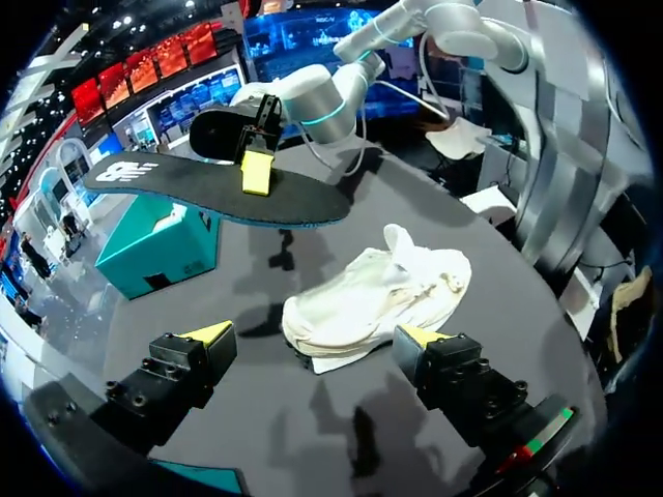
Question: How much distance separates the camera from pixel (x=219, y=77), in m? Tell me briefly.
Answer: The camera sees pixel (x=219, y=77) at a depth of 3.806 metres.

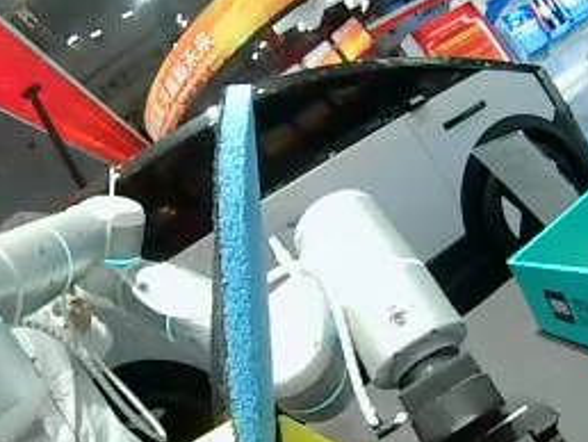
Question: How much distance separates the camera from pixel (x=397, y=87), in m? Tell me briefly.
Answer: The camera sees pixel (x=397, y=87) at a depth of 2.869 metres.

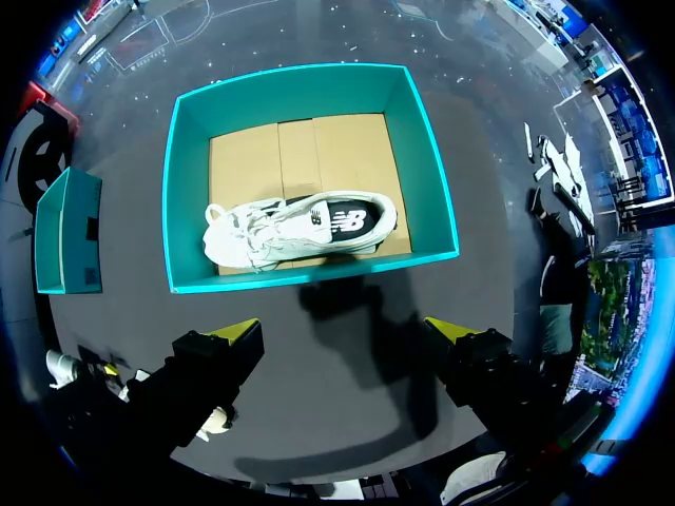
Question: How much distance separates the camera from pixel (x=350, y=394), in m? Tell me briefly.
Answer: The camera sees pixel (x=350, y=394) at a depth of 0.364 metres.

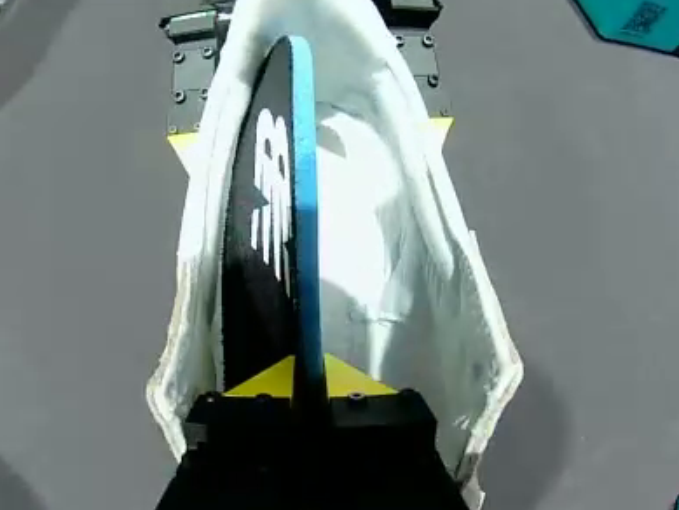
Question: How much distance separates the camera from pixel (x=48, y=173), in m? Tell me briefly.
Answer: The camera sees pixel (x=48, y=173) at a depth of 0.189 metres.

